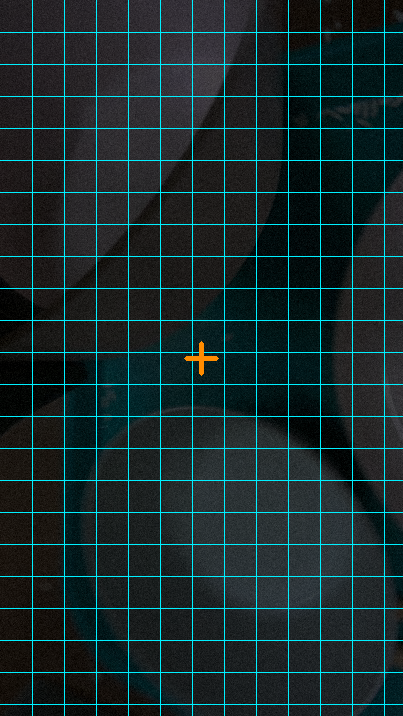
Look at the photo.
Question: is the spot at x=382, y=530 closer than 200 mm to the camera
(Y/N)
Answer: Y.

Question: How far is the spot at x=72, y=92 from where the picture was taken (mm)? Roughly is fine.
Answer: The depth is 115 mm.

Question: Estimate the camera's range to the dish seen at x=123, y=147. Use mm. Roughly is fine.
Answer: It's roughly 120 mm from the lens.

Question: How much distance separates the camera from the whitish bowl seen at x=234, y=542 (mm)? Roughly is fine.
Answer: I'd say 174 mm.

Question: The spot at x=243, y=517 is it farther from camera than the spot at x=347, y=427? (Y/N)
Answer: Y.

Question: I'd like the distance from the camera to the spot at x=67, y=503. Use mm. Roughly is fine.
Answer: I'd estimate 213 mm.

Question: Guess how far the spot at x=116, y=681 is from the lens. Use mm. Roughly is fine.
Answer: 224 mm.

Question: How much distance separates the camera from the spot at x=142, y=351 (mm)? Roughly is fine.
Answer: Estimated at 196 mm.

